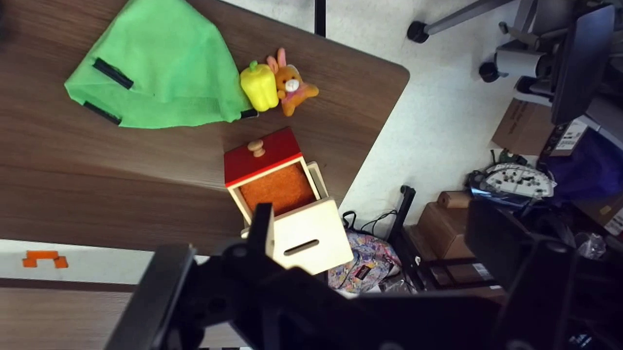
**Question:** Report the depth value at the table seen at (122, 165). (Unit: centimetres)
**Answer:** 53.6

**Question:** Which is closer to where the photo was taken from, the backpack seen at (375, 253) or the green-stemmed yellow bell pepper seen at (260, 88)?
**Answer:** green-stemmed yellow bell pepper

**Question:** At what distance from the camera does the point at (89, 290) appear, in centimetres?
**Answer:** 70.0

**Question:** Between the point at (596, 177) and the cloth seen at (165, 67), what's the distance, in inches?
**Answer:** 68.6

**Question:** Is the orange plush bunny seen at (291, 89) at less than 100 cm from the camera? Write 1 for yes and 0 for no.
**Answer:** 1

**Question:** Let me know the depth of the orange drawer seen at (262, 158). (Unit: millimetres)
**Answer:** 504

